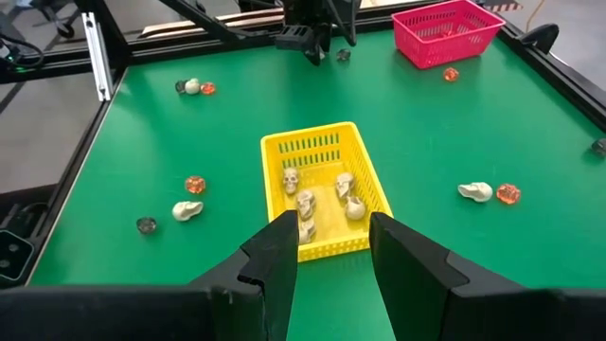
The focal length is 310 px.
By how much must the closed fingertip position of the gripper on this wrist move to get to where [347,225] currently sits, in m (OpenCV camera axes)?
(0.036, 0.041, 0.235)

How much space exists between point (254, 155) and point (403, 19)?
1.270ft

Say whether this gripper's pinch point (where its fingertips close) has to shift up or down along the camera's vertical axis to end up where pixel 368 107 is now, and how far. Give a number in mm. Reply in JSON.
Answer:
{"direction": "up", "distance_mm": 120}

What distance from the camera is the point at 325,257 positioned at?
1.078ft

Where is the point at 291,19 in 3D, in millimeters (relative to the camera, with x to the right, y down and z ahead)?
(-25, -258, 516)

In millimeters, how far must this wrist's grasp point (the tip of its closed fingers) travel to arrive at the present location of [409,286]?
41

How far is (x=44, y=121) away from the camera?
1.883 m

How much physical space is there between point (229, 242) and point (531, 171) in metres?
0.375

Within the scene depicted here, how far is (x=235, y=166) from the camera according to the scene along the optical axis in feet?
1.378

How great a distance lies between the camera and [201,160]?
432 millimetres

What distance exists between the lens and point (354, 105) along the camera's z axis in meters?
0.484

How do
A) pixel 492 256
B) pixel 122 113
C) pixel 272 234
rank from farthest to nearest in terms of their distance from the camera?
1. pixel 122 113
2. pixel 492 256
3. pixel 272 234

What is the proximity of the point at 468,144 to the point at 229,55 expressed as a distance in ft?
1.549

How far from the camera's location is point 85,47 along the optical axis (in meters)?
0.654

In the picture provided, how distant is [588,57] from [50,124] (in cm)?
356.2

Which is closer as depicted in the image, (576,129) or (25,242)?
(25,242)

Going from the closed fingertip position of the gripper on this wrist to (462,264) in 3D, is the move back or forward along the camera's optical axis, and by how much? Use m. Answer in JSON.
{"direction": "back", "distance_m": 0.043}

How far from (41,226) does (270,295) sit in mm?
441

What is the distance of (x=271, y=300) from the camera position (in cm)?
6.8

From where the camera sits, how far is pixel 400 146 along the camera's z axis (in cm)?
42.1

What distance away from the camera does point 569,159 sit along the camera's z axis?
1.264 feet

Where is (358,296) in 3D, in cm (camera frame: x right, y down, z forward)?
(5.2, 12.1, 30.0)

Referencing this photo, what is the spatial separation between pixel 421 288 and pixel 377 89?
47.9cm

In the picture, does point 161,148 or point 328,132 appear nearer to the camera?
point 328,132

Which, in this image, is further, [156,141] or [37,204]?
[156,141]

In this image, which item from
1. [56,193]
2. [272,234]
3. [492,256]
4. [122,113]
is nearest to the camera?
[272,234]

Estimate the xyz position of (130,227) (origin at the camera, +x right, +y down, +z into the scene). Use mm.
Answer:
(-211, 67, 367)
